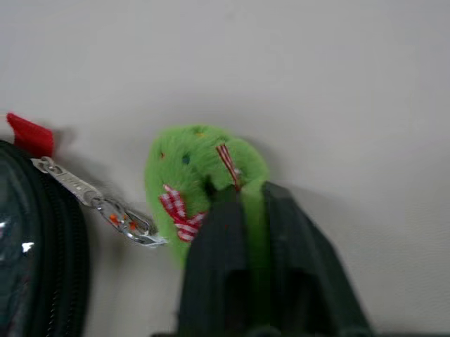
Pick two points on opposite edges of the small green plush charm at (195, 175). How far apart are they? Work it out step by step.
Actual size ≈ 4.1 cm
Opposite edges: (153, 214), (237, 138)
Size in the image = √((237 - 153)² + (214 - 138)²) = 113 px
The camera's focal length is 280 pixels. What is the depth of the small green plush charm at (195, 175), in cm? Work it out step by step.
Depth = focal length · actual size / size in the image = 280 · 4.1 / 113 = 10.2 cm
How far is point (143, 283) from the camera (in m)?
0.10
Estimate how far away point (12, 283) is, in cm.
9.2
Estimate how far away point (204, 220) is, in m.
0.08
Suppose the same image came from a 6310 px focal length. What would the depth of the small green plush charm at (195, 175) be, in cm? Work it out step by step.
Depth = focal length · actual size / size in the image = 6310 · 4.1 / 113 = 228.9 cm
